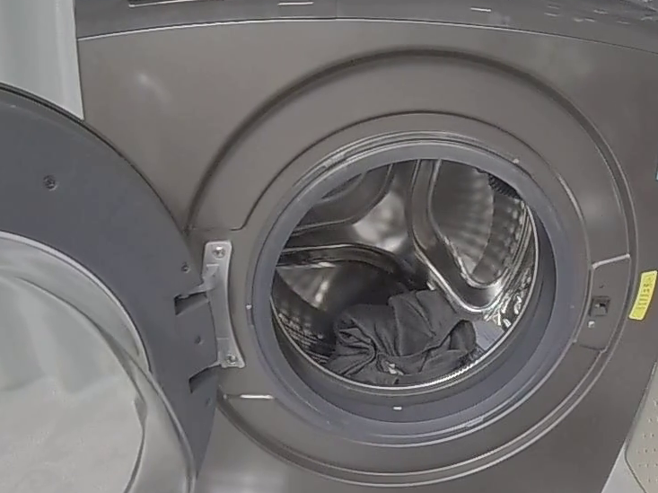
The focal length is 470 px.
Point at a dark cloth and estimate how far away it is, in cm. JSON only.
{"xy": [403, 338], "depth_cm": 64.9}
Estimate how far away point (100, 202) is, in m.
0.28
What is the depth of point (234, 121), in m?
0.36
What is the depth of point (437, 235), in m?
0.70
